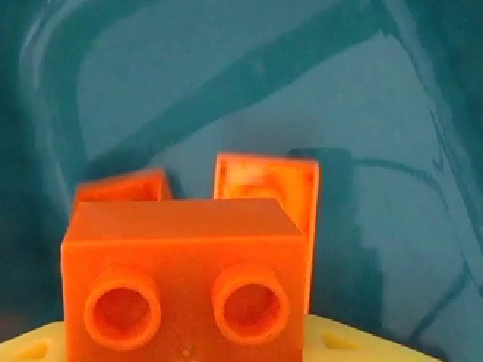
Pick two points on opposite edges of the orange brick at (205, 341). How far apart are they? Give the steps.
Real span ~ 2.8 cm
Edges: (68, 341), (302, 341)
Apparent span = 302 - 68 = 234 px
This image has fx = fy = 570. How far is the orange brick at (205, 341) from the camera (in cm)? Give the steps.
Distance = focal length * real span / apparent span = 570 * 2.8 / 234 = 6.8 cm
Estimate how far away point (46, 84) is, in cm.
20.7
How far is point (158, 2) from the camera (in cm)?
20.1
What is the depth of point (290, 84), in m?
0.19
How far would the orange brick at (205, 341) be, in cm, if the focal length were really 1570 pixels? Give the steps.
Distance = focal length * real span / apparent span = 1570 * 2.8 / 234 = 18.8 cm
